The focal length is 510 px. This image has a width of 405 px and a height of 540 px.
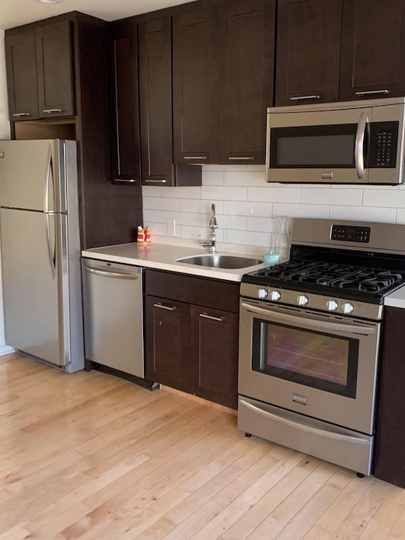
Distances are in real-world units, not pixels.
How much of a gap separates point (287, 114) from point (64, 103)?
1651 millimetres

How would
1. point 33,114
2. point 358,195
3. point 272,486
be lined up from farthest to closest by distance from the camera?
point 33,114
point 358,195
point 272,486

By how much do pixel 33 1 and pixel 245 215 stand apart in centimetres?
191

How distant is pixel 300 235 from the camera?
3.16 meters

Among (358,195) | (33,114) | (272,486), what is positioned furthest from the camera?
(33,114)

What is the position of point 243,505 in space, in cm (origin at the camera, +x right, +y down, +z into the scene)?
(19, 107, 233)

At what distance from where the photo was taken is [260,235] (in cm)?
345

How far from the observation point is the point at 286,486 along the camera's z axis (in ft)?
8.08

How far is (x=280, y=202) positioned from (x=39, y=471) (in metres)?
2.10

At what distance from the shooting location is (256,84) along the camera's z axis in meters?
2.97

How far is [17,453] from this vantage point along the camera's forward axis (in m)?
2.77

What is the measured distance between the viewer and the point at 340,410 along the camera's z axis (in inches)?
98.1

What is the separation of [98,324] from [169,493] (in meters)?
1.55

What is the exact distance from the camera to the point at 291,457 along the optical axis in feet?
8.93

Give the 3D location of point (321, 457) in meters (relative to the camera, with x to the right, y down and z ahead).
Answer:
(0.61, 0.96, 2.60)

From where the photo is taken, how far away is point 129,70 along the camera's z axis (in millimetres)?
3591

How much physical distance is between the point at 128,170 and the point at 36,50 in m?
1.07

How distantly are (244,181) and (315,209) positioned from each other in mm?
576

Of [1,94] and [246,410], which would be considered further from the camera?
[1,94]

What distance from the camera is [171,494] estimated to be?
94.7 inches

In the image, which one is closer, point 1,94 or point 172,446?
point 172,446

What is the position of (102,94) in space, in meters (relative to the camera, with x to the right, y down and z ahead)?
(-0.71, -1.26, 3.68)

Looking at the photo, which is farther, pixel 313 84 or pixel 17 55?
pixel 17 55
